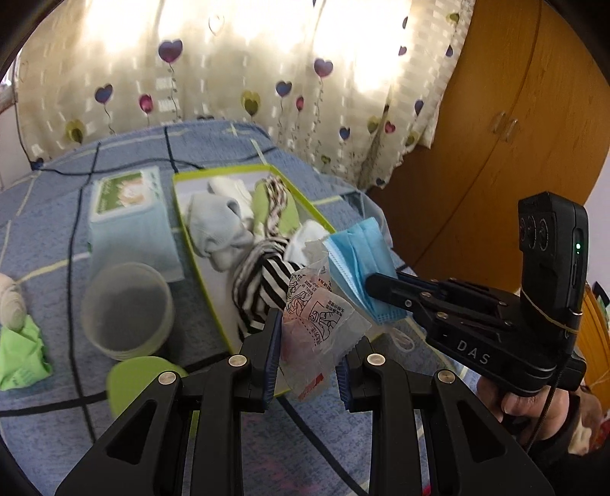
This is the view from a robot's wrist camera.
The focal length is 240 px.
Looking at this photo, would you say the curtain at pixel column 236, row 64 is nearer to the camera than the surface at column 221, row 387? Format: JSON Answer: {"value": false}
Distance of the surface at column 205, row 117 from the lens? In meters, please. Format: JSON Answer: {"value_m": 0.482}
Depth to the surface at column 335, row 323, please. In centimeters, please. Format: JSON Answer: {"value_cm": 8.6}
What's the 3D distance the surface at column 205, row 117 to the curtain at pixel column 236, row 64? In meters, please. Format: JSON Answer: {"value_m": 0.161}
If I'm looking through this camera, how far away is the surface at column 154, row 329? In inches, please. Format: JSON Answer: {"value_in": 4.6}
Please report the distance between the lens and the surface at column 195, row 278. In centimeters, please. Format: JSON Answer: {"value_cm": 21.2}
